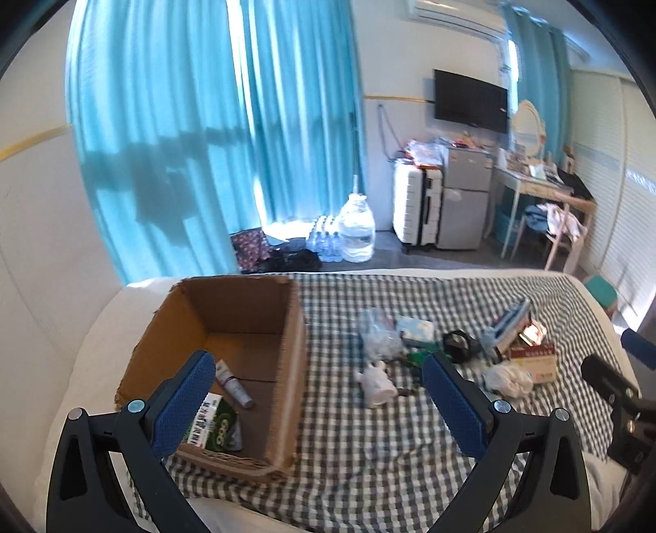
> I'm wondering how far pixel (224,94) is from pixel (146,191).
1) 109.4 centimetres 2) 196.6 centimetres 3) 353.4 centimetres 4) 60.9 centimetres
1) 109.4 centimetres
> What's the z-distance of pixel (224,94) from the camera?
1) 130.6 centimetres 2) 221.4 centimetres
1) 130.6 centimetres
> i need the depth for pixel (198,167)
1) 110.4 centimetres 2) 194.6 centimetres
1) 110.4 centimetres
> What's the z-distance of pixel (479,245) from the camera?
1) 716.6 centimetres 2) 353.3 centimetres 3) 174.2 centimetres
3) 174.2 centimetres
